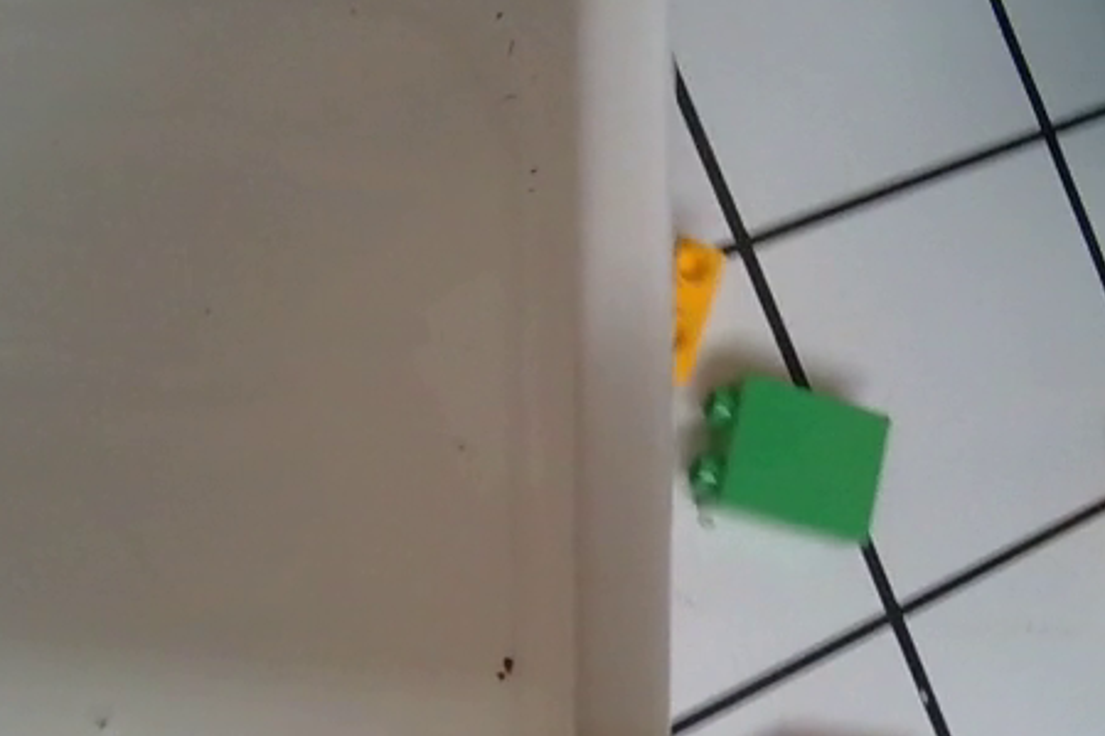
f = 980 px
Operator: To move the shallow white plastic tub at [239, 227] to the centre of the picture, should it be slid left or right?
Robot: Right.
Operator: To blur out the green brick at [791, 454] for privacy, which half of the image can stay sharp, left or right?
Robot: Left.
